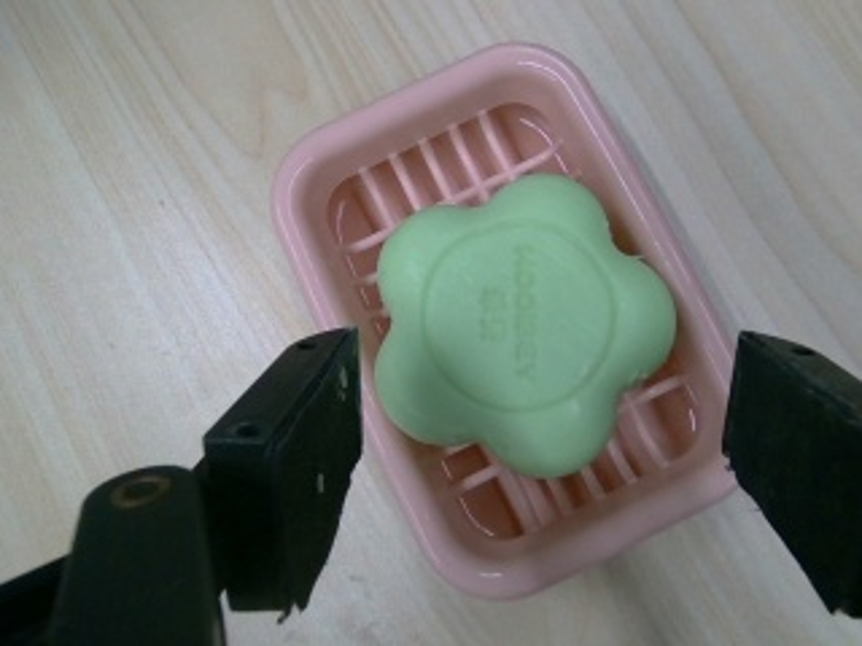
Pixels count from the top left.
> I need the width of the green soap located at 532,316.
6 centimeters
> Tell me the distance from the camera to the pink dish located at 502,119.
15 centimeters
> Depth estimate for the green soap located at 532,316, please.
12 centimeters
